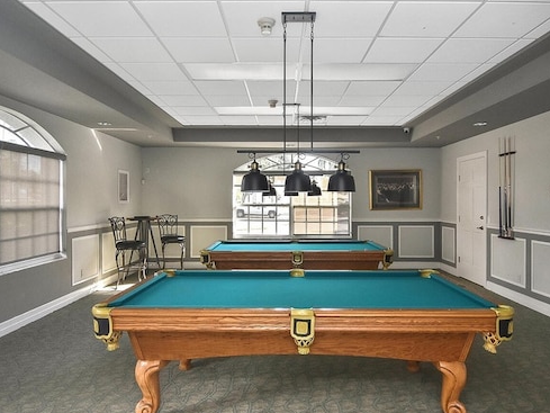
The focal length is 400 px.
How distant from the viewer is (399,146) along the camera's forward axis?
25.3 feet

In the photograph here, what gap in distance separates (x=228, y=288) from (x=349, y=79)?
8.13ft

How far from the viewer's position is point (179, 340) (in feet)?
7.86

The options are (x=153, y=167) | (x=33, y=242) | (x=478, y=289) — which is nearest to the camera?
(x=33, y=242)

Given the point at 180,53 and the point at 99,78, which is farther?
the point at 99,78

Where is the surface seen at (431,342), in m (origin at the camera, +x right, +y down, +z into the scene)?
(0.91, 0.79, 2.33)

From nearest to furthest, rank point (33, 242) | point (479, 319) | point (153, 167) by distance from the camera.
point (479, 319) < point (33, 242) < point (153, 167)

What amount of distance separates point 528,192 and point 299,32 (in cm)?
386

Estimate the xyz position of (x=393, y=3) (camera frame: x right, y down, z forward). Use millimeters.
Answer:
(742, -1272, 2493)

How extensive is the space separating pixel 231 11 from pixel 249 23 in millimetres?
191

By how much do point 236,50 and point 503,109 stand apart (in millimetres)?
3126

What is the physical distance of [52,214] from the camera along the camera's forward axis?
16.6 ft

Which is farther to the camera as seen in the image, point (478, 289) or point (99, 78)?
point (478, 289)

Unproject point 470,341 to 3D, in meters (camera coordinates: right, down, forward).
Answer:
(1.11, 0.77, 2.28)

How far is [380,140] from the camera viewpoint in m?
7.06

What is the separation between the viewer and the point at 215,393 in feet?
9.52

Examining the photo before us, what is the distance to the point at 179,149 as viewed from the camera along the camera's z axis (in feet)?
26.0

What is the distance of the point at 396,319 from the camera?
217 centimetres

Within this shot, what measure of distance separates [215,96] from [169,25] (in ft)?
6.41

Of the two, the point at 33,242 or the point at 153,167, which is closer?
the point at 33,242

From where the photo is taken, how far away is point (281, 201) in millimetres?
8077

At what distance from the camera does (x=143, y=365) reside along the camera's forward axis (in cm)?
243

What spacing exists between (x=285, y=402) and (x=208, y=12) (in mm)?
2654
